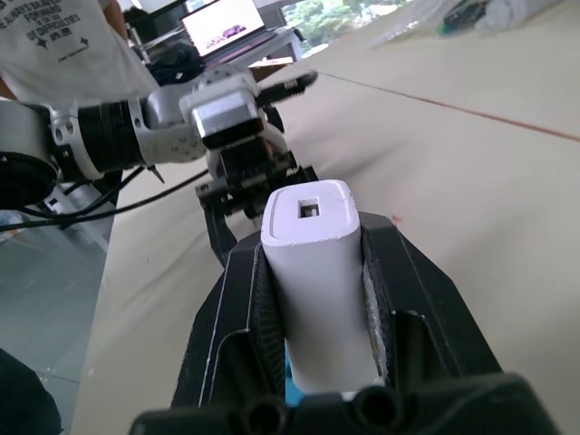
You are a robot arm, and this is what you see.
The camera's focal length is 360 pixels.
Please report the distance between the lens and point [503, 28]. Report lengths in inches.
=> 17.6
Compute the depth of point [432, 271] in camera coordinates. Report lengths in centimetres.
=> 6.6
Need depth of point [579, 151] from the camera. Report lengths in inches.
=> 9.9
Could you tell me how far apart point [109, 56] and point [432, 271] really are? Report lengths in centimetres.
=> 127.0
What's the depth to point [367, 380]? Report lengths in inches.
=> 3.5
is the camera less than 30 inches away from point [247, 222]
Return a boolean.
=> True
